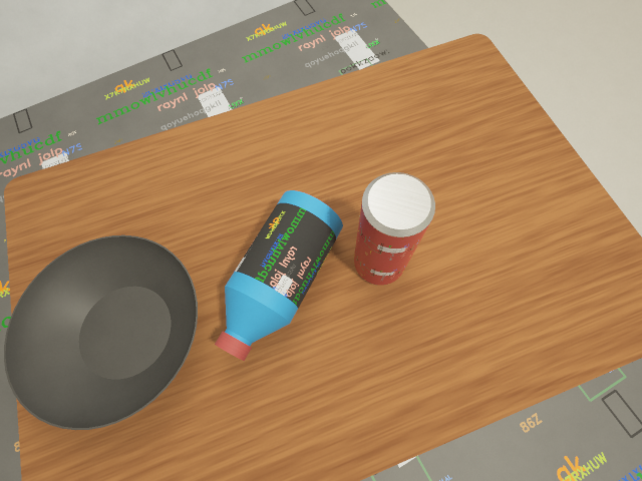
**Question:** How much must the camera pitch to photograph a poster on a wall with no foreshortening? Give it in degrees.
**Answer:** 68 degrees.

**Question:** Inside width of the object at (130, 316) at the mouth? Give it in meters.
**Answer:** 0.167 m.

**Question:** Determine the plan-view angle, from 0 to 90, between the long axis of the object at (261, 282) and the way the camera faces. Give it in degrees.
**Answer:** 32 degrees.

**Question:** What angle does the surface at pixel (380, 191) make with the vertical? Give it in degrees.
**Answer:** 90 degrees.

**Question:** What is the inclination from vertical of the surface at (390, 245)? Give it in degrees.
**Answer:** 0 degrees.

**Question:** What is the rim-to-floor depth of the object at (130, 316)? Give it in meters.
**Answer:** 0.041 m.

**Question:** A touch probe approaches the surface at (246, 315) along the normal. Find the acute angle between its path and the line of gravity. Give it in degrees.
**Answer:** 35 degrees.

